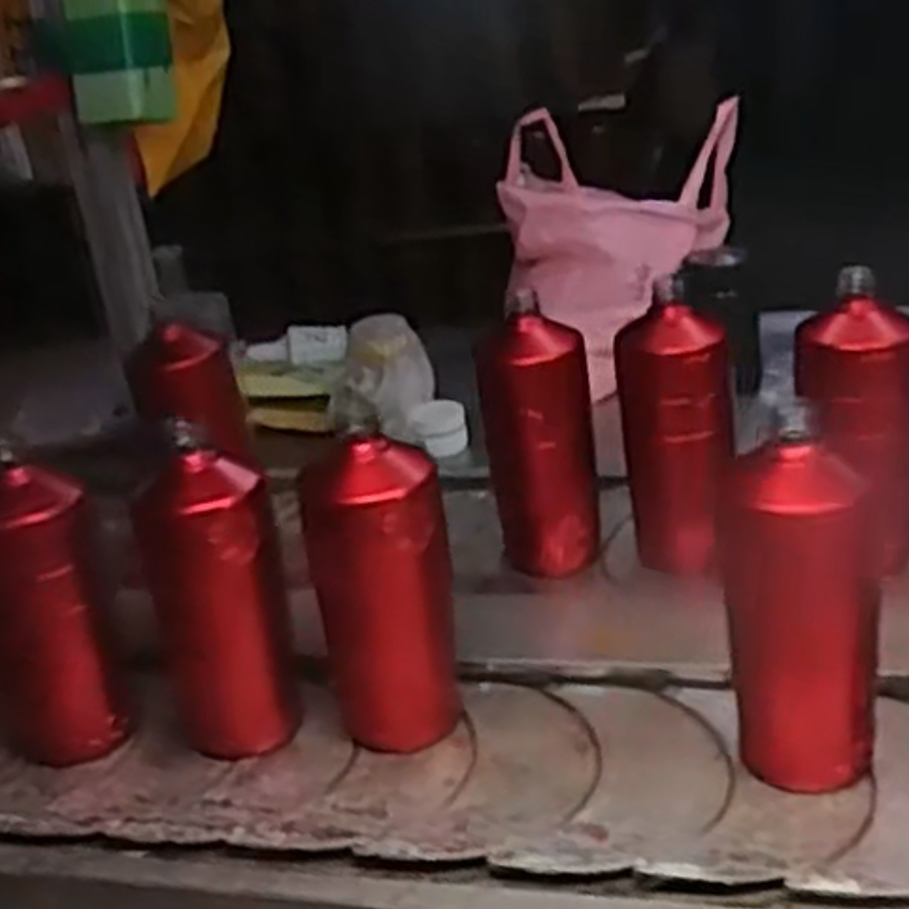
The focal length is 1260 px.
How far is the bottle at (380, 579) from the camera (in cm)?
77.2
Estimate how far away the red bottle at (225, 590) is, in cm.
78.9
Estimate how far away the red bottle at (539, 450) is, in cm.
97.5
